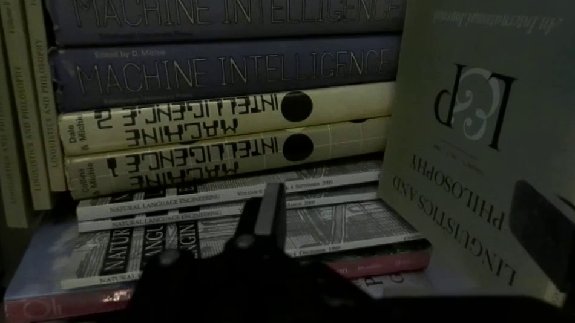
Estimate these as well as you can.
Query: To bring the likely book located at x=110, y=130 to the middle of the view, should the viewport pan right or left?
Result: Left
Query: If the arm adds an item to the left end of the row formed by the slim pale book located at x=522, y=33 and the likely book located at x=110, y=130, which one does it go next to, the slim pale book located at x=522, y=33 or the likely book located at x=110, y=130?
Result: The likely book
